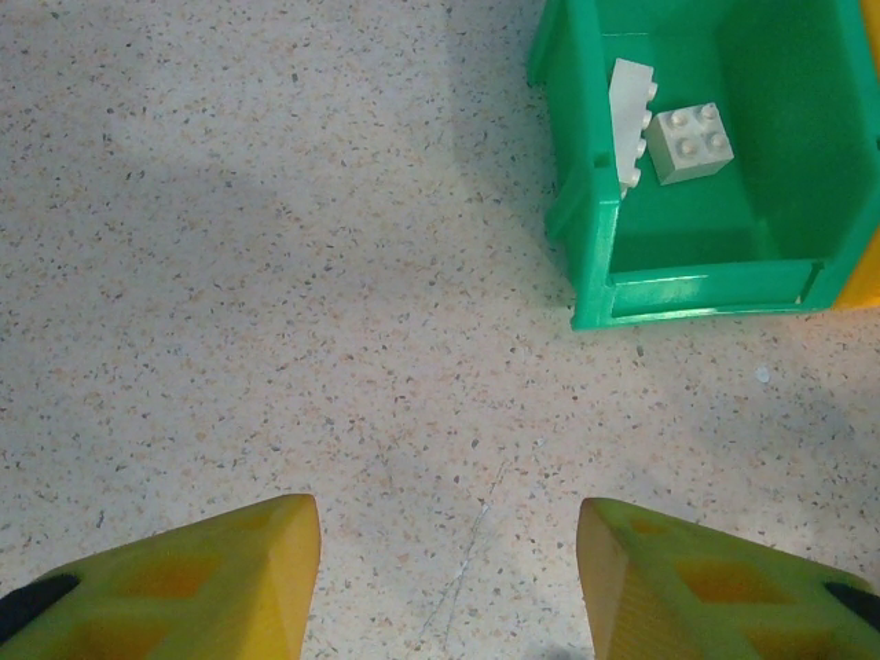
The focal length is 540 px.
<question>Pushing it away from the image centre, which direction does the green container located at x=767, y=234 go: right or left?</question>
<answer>right</answer>
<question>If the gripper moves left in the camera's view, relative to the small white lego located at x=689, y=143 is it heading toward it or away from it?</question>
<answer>away from it</answer>
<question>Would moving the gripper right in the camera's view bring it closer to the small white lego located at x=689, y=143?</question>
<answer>yes</answer>
